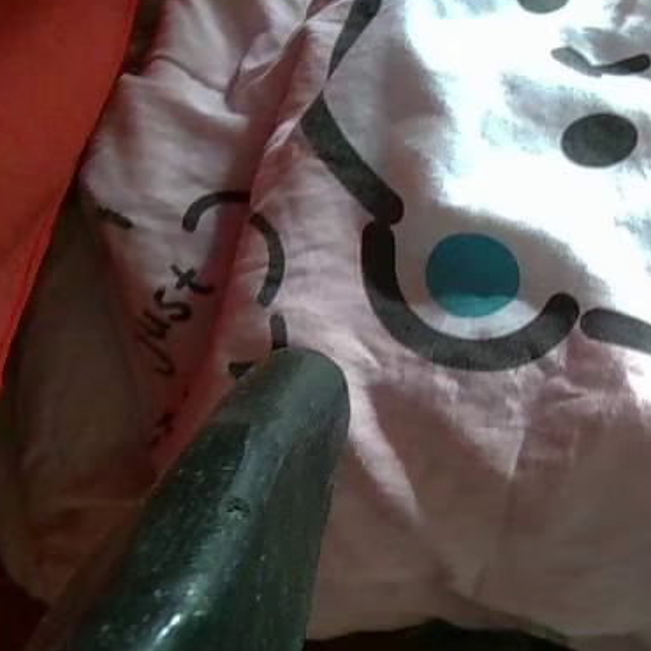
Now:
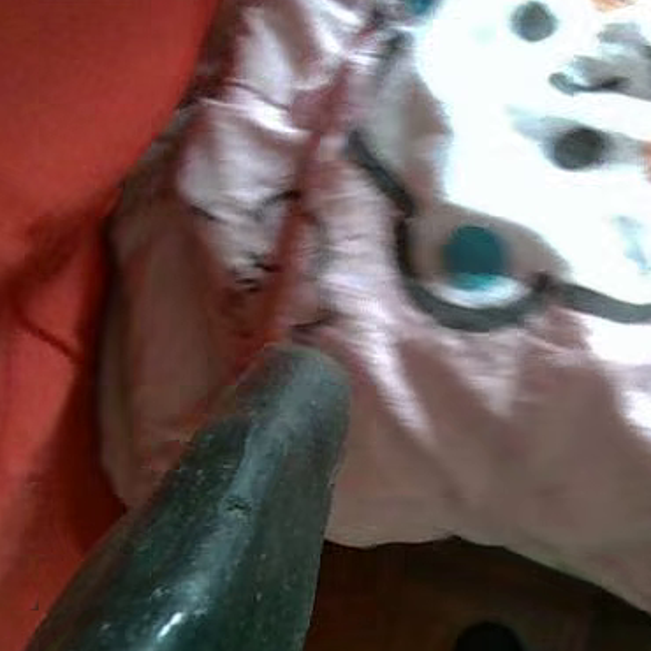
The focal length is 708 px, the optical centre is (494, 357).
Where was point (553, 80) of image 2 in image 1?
[562, 56]
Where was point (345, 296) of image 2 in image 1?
[307, 324]
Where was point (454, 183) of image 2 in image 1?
[448, 179]
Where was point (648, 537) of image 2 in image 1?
out of view
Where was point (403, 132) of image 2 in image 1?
[383, 113]
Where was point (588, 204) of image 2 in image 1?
[614, 209]
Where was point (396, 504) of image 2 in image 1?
[370, 588]
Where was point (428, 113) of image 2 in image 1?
[417, 88]
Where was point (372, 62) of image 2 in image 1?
[337, 29]
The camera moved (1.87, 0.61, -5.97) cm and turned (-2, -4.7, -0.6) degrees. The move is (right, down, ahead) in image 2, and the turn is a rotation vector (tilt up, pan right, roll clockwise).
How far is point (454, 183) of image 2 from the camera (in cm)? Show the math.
Match in image 1: (448, 179)
Lens distortion: small
With the camera's turn undone = (448, 179) rotated by (2, 4.7, 0.6) degrees = (508, 153)
Shift in x = 508 − 454 = 54 px
Pixels from centre = 508 − 494 = 14 px
Depth = (focal length × move right − pixels from centre × move ahead) ÷ shift = (708 × 1.87 − 14 × (-5.97)) ÷ 54 = (1323.96 − (-83.58)) ÷ 54 = 1407.54 ÷ 54 = 26.1 cm
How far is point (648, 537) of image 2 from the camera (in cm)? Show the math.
Match in image 1: out of view, so can't triangulate
Estimated depth ≈ 27.9 cm
